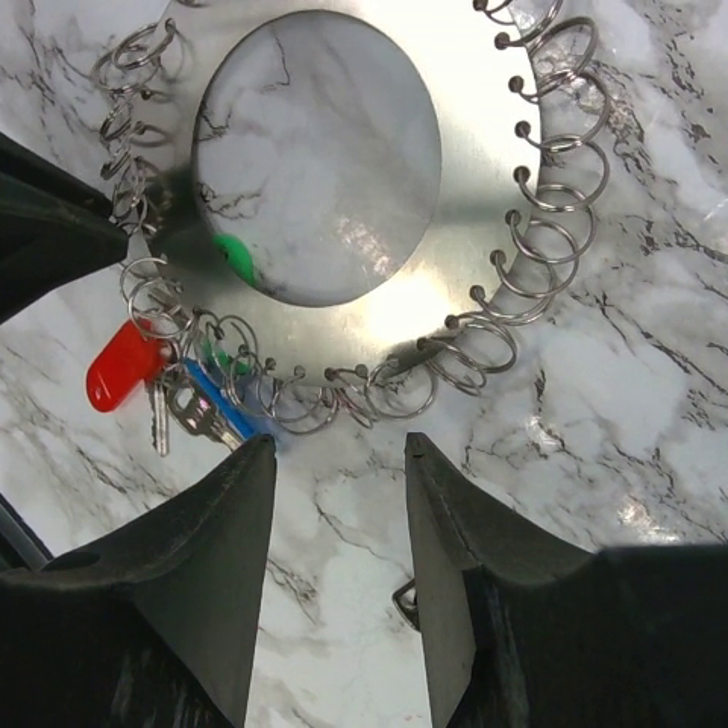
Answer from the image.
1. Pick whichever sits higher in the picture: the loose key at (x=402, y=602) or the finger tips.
the finger tips
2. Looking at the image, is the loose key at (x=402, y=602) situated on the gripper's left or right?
right
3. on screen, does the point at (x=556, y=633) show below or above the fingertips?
below
